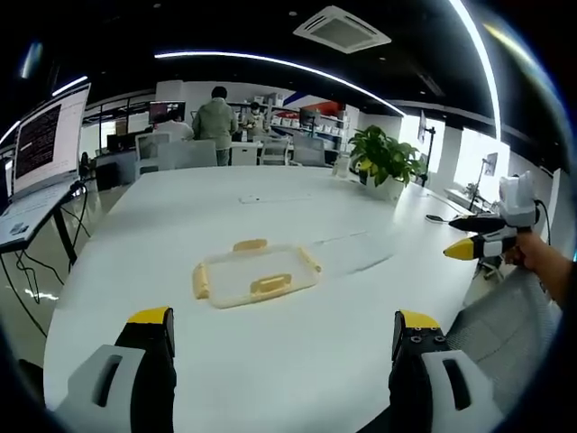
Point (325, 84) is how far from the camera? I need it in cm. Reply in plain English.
I'd say 489 cm.
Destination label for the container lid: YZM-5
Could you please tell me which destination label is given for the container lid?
The destination label for the container lid is YZM-5.
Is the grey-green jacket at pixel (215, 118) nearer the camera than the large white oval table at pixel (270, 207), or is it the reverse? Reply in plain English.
The closer one is the large white oval table.
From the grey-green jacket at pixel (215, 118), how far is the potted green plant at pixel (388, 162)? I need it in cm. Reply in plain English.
Best guess: 232 cm.
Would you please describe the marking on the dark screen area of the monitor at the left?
Rows of small, light text
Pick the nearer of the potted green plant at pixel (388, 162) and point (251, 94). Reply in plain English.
The potted green plant at pixel (388, 162) is in front.
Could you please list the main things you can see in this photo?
I can see a white table with a clear container lid and a potted plant on it, plus chairs, people, a monitor and gripper fingers with yellow tips.
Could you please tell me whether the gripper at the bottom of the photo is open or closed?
The gripper looks open, as its two fingers are wide apart.
